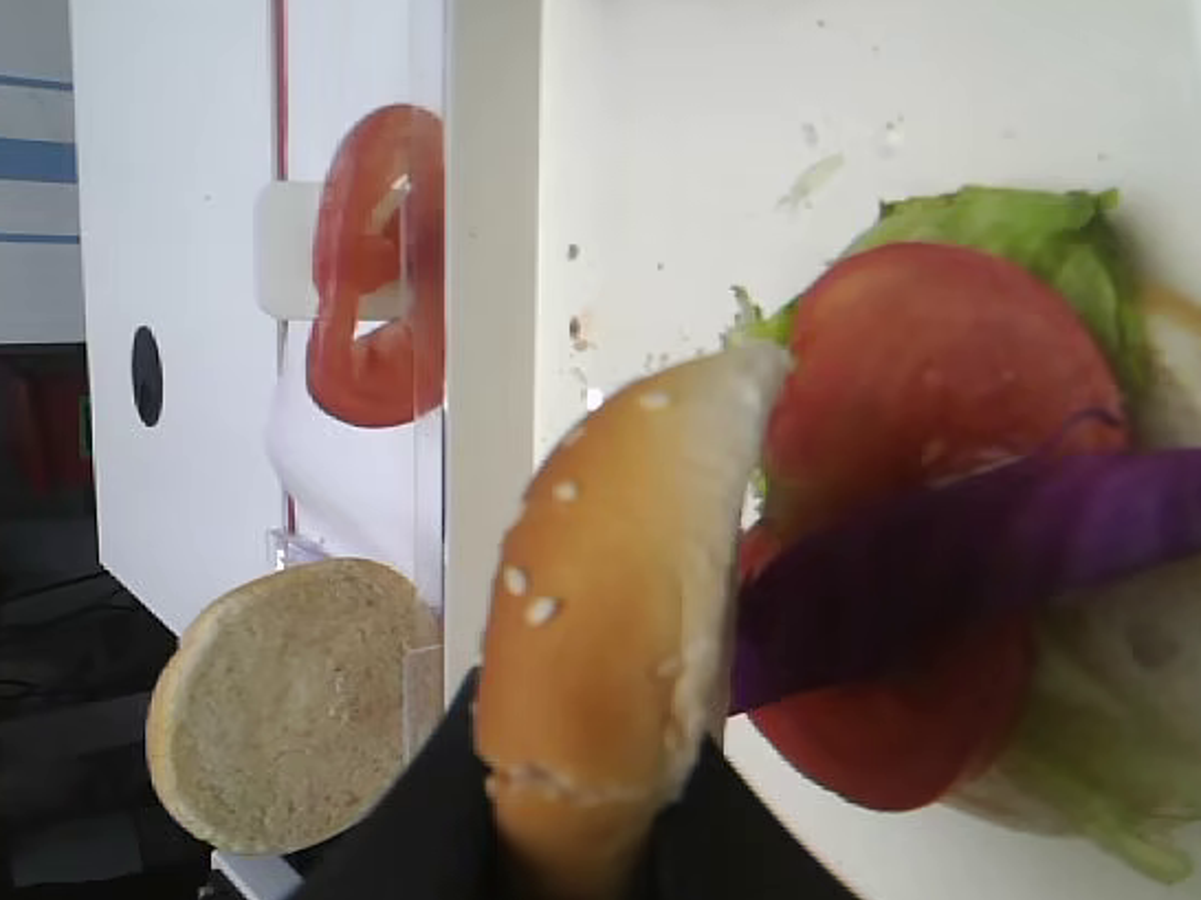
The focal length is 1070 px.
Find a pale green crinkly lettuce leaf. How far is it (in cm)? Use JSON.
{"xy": [1061, 236], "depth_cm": 15.8}
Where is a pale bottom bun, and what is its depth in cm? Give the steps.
Pixel: (273, 733)
Edges: (246, 853), (318, 564)
Size in pixels = √((318 - 246)² + (853 - 564)²) = 298 px
Actual size ≈ 8.7 cm
Depth = focal length × actual size / size in pixels = 1070 × 8.7 / 298 = 31.2 cm
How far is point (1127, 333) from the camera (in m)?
0.148
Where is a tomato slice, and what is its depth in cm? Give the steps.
Pixel: (377, 379)
Edges: (373, 426), (387, 107)
Size in pixels = √((387 - 373)² + (426 - 107)²) = 319 px
Actual size ≈ 9.0 cm
Depth = focal length × actual size / size in pixels = 1070 × 9.0 / 319 = 30.2 cm
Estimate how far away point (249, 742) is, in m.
0.311
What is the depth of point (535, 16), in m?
0.283
